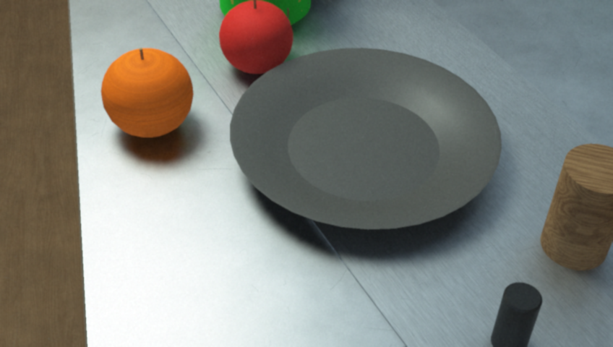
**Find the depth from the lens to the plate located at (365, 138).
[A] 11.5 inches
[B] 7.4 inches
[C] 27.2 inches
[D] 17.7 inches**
[C]

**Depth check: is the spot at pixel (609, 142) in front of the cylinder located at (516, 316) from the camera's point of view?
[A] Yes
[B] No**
[B]

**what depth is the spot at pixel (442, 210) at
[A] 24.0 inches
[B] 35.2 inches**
[A]

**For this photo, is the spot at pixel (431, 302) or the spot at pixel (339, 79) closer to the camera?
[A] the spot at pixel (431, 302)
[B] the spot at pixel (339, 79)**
[A]

